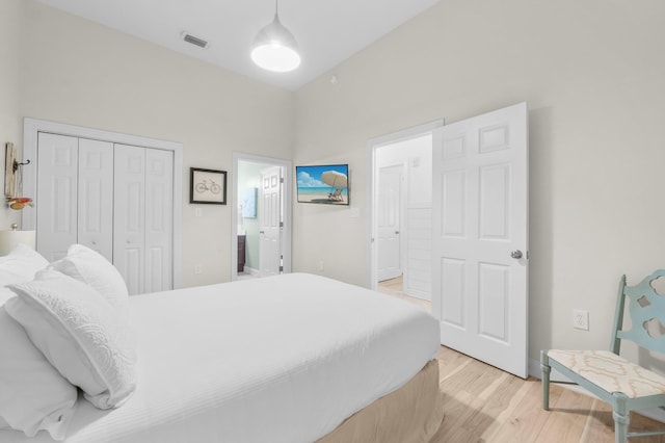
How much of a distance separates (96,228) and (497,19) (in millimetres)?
4342

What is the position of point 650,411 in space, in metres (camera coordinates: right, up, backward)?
(1.87, -1.11, -1.68)

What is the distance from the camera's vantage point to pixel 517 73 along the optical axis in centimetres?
226

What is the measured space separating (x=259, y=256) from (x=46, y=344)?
4.92 m

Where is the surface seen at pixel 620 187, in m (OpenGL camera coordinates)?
(1.84, 0.22, -1.82)

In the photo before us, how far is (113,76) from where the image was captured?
3.14 meters

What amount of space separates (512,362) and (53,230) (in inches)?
170

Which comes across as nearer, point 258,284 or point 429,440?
point 429,440

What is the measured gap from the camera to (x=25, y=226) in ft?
8.96

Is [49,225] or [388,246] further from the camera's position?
[388,246]

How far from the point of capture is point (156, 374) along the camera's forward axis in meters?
0.95

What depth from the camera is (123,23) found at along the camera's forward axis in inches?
121

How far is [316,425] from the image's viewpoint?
104cm

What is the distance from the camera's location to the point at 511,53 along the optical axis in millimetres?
2293

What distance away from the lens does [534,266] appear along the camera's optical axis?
7.18 feet

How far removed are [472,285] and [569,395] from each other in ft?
2.94

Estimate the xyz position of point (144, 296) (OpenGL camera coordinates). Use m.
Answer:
(-1.21, -0.48, -1.84)

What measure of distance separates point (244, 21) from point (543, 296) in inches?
148

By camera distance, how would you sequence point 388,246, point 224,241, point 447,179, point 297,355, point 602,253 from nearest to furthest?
point 297,355
point 602,253
point 447,179
point 224,241
point 388,246

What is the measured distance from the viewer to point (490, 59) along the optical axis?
7.93 ft

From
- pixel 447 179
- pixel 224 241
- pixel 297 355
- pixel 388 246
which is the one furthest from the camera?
pixel 388 246

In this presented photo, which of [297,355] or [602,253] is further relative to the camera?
[602,253]

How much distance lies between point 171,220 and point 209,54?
7.02ft
